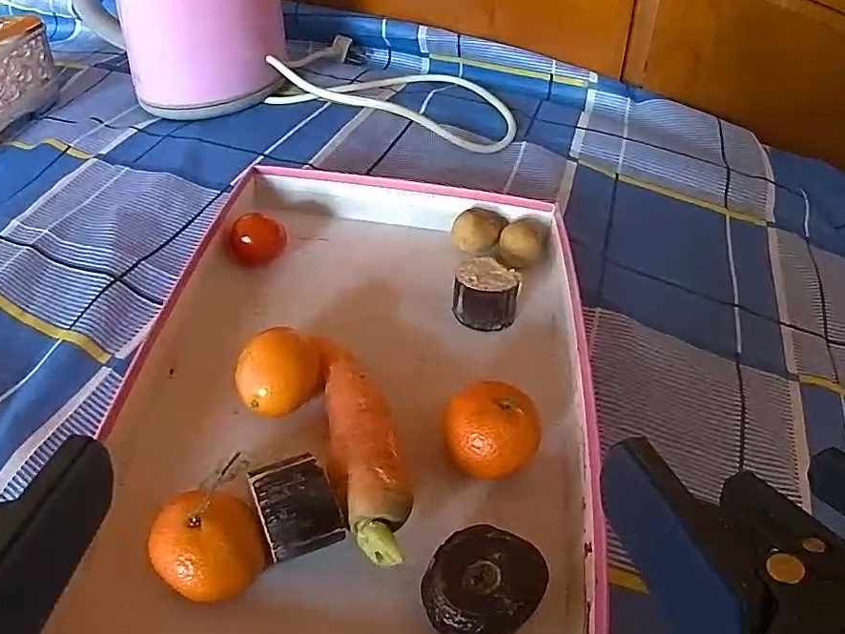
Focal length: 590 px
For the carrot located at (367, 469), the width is 25 mm.
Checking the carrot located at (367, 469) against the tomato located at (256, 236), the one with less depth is the carrot.
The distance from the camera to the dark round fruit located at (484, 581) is 171 mm.
